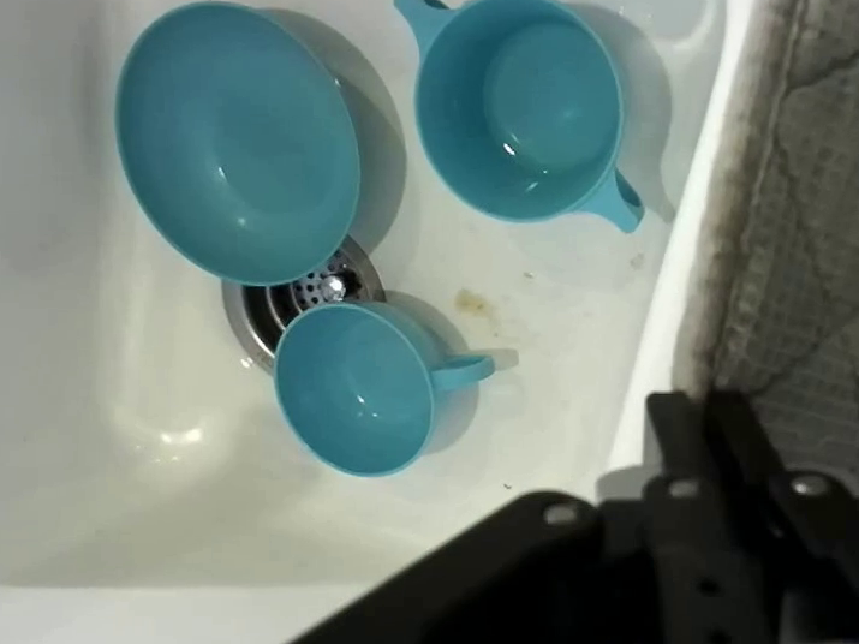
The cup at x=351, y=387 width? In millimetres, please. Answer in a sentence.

The breadth of the cup at x=351, y=387 is about 98 millimetres.

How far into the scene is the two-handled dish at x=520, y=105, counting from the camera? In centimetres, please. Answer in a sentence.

The z-distance from the camera to the two-handled dish at x=520, y=105 is 42.5 centimetres.

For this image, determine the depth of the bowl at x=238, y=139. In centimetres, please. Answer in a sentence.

From the lens, the bowl at x=238, y=139 is about 48.0 centimetres away.

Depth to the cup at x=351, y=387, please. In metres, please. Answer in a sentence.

Seen from the camera, the cup at x=351, y=387 lies at a depth of 0.507 metres.

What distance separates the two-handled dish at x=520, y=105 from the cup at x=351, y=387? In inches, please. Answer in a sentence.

Taking depth into account, the two-handled dish at x=520, y=105 and the cup at x=351, y=387 are 7.5 inches apart.

